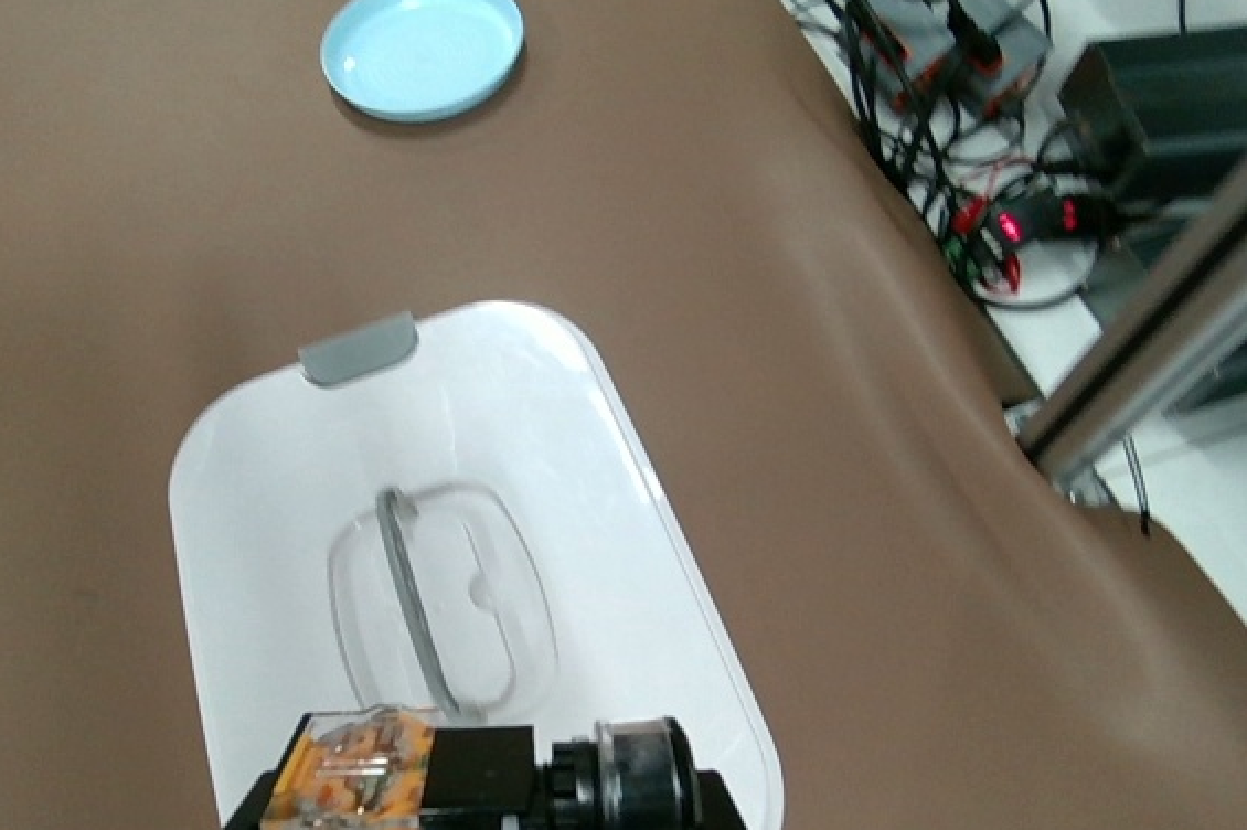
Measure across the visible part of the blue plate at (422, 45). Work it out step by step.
Actual span ≈ 18.9 cm
Edges: (321, 47), (519, 47)
Apparent span = 519 - 321 = 198 px
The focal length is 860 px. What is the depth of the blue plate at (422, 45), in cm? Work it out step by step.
Distance = focal length × actual span / apparent span = 860 × 18.9 / 198 = 82.1 cm
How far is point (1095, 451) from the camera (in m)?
0.51
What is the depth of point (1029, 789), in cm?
48.7
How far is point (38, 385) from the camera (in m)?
0.68
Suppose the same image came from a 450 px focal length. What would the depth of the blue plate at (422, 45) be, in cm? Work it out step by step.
Distance = focal length × actual span / apparent span = 450 × 18.9 / 198 = 43.0 cm
